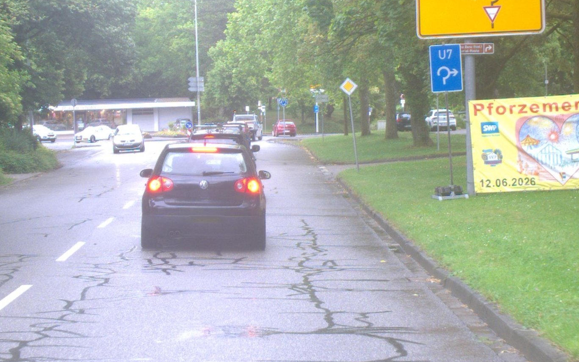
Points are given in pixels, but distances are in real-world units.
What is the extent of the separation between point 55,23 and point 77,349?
51930 mm

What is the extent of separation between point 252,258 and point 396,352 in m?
8.12

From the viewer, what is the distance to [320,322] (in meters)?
12.6

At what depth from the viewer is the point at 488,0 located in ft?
91.0

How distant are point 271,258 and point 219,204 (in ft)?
3.90

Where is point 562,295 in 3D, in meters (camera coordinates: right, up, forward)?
(2.37, -0.99, 12.66)

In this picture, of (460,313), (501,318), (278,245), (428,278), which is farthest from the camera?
(278,245)

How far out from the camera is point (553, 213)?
868 inches

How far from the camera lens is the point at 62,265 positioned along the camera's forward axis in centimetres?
1782

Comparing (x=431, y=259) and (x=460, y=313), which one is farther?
(x=431, y=259)

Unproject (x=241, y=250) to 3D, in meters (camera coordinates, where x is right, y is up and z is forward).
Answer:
(-0.66, -0.95, 20.15)

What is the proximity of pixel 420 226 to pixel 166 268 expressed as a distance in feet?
18.4

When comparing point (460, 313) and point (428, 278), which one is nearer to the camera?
point (460, 313)

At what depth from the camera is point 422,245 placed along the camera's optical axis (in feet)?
65.6

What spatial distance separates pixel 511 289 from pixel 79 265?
6.36 metres

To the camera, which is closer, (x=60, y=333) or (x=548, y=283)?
(x=60, y=333)

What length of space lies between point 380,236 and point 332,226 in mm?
1731

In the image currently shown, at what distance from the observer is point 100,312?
12933 mm

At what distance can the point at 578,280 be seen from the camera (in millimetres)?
13233

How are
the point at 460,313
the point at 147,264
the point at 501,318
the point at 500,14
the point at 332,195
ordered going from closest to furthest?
the point at 501,318, the point at 460,313, the point at 147,264, the point at 500,14, the point at 332,195

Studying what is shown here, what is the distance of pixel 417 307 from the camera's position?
1344 cm

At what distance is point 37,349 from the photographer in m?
10.9

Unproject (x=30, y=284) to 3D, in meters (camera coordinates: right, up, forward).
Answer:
(-2.76, -1.10, 15.39)
